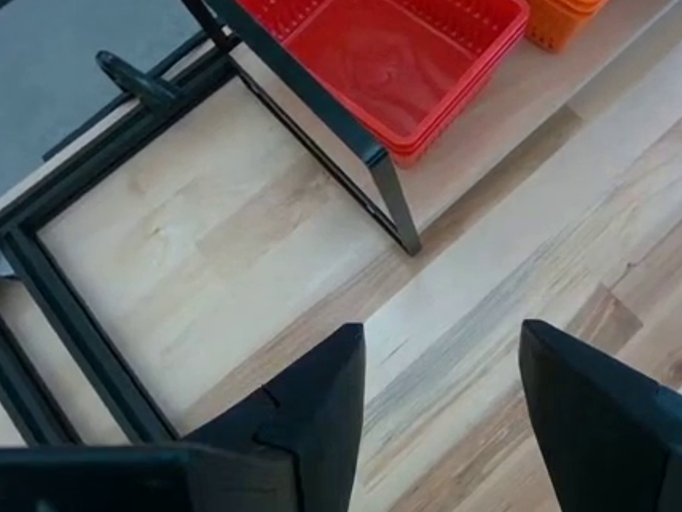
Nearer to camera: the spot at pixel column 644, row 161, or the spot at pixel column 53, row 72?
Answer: the spot at pixel column 644, row 161
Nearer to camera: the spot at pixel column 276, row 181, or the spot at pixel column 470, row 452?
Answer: the spot at pixel column 470, row 452
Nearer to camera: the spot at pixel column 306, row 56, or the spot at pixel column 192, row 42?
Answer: the spot at pixel column 306, row 56
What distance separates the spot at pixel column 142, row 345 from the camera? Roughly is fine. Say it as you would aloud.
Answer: thirty-nine centimetres
